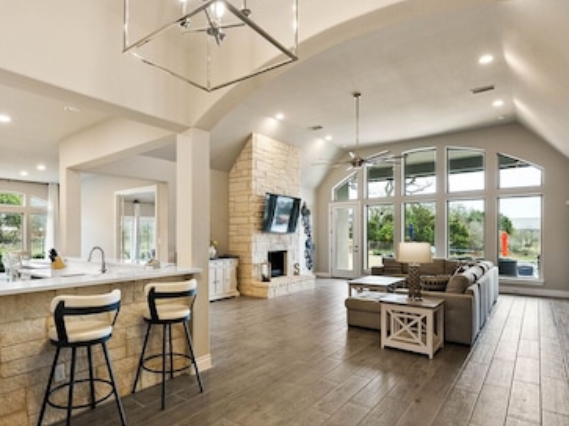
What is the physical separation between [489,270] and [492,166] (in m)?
3.19

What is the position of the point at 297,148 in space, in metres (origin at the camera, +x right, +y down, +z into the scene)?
(0.16, -1.51, 9.23)

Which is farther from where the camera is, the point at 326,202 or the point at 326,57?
the point at 326,202

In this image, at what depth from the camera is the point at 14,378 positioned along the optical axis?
213cm

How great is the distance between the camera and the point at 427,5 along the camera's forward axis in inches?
98.1

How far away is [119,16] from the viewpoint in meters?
2.86

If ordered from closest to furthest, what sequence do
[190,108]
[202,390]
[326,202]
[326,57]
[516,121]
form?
1. [202,390]
2. [190,108]
3. [326,57]
4. [516,121]
5. [326,202]

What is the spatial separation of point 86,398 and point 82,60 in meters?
2.49

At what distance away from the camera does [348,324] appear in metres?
5.36

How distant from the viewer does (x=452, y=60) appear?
5553mm

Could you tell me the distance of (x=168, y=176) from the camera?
752 centimetres

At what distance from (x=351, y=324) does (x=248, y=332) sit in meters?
1.46

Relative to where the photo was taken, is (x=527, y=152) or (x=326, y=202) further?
(x=326, y=202)

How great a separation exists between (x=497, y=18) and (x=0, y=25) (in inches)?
181

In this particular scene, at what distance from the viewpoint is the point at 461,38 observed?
4932 mm

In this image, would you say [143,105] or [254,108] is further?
[254,108]

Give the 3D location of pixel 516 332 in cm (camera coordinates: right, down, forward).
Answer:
(295, 161, 545)

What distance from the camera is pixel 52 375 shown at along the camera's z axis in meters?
2.19

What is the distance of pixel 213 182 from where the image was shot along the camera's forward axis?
7.98m

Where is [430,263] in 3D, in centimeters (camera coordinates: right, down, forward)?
(261, 100, 758)

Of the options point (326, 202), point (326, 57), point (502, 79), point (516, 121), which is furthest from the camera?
point (326, 202)

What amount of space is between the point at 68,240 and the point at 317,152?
6.44 meters

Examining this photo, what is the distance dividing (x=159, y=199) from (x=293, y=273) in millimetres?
3598
